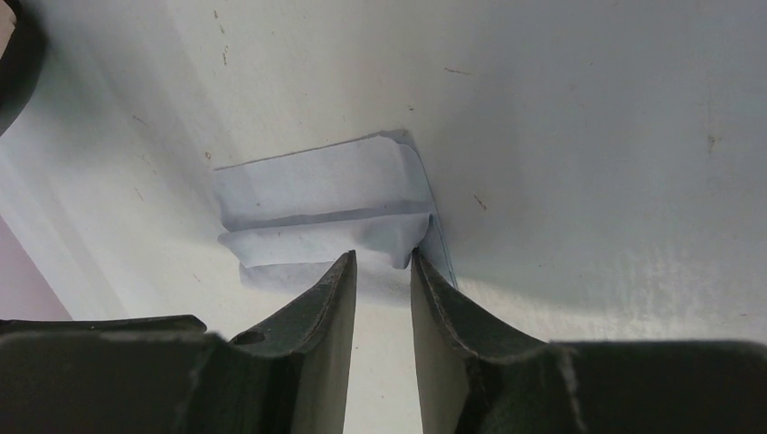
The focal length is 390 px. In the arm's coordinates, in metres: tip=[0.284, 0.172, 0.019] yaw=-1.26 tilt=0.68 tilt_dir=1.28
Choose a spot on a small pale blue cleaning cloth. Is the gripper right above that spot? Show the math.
Small pale blue cleaning cloth: pixel (323, 202)
Spot straight below the gripper: (391, 253)
Gap right in the image ≈ -0.036 m
Gap up in the image ≈ 0.011 m
Image right, in the arm's axes = (cos(yaw), sin(yaw)) = (cos(-1.26), sin(-1.26)) = (0.306, -0.952)
Image up, in the arm's axes = (-sin(yaw), cos(yaw)) = (0.952, 0.306)
Move = gap right · image right + gap up · image up = -0.036 · (0.306, -0.952) + 0.011 · (0.952, 0.306) = (-0.001, 0.038) m
Goal = tip + move = (0.284, 0.172) + (-0.001, 0.038) = (0.283, 0.210) m
Distance to move = √((-0.001)² + 0.038²) = 0.038 m
Lined up (within 0.02 m)? 0.038 ≥ 0.02, so no
